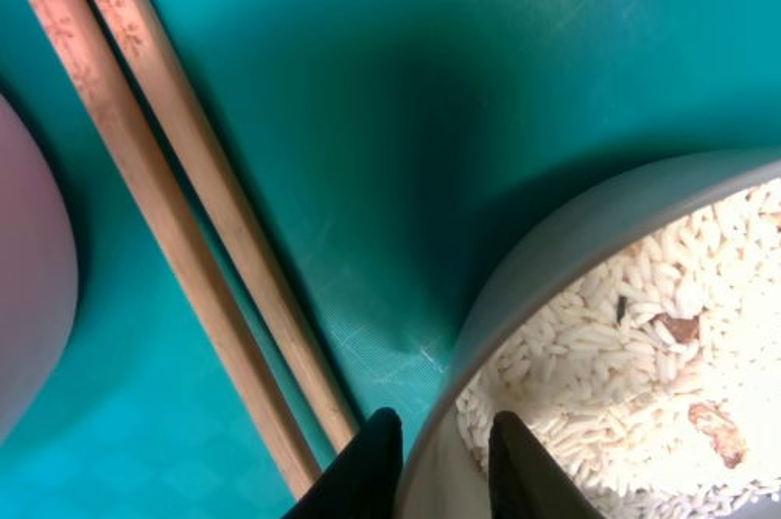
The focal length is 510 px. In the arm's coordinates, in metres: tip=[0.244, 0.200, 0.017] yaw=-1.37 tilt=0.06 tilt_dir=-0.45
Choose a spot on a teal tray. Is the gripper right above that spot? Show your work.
Teal tray: at (416, 83)
Where the gripper would land: (439, 365)
Offset right in the picture ≈ -0.005 m
Offset up in the picture ≈ 0.062 m
Picture right, in the arm's axes = (cos(yaw), sin(yaw)) = (cos(-1.37), sin(-1.37)) = (0.199, -0.980)
Picture up, in the arm's axes = (-sin(yaw), cos(yaw)) = (0.980, 0.199)
Move = offset right × picture right + offset up × picture up = -0.005 × (0.199, -0.980) + 0.062 × (0.980, 0.199) = (0.060, 0.017) m
Target = tip + move = (0.244, 0.200) + (0.060, 0.017) = (0.304, 0.217) m
Distance to move = √(0.060² + 0.017²) = 0.062 m
Lined up (within 0.02 m)? 0.062 ≥ 0.02, so no
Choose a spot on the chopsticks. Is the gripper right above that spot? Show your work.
Chopsticks: at (184, 208)
Where the gripper would land: (439, 365)
Offset right in the picture ≈ -0.050 m
Offset up in the picture ≈ 0.039 m
Picture right, in the arm's axes = (cos(yaw), sin(yaw)) = (cos(-1.37), sin(-1.37)) = (0.199, -0.980)
Picture up, in the arm's axes = (-sin(yaw), cos(yaw)) = (0.980, 0.199)
Move = offset right × picture right + offset up × picture up = -0.050 × (0.199, -0.980) + 0.039 × (0.980, 0.199) = (0.028, 0.057) m
Target = tip + move = (0.244, 0.200) + (0.028, 0.057) = (0.272, 0.257) m
Distance to move = √(0.028² + 0.057²) = 0.064 m
Lined up (within 0.02 m)? 0.064 ≥ 0.02, so no
